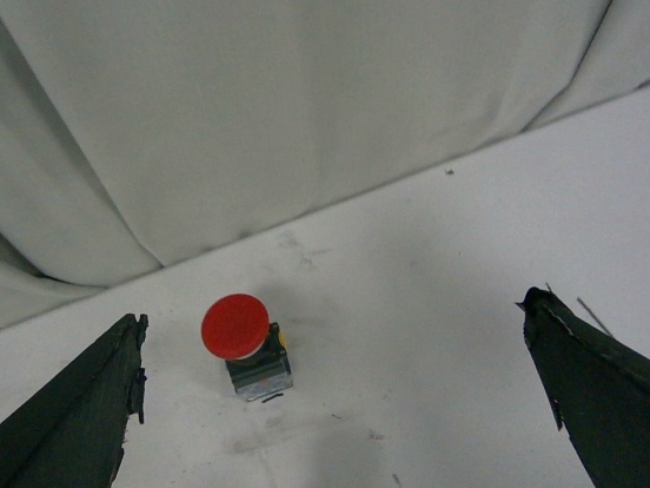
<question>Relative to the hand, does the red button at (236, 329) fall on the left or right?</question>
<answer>left</answer>
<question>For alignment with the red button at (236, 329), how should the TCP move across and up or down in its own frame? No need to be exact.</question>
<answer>left 3 centimeters, then down 11 centimeters</answer>
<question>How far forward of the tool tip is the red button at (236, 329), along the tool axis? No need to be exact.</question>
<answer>11 centimeters</answer>
